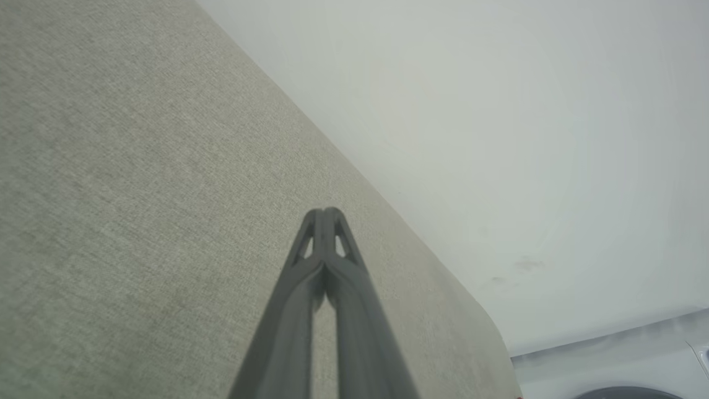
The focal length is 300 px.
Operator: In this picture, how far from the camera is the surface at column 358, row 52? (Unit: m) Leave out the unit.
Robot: 0.527
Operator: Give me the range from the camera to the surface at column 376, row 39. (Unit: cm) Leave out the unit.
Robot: 51.4
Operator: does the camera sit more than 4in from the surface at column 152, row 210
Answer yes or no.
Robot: yes
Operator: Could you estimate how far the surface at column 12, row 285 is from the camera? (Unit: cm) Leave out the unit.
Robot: 10.7
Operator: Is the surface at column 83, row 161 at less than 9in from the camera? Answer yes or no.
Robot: yes
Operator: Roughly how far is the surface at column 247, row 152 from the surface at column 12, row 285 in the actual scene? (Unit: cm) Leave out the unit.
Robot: 17.5
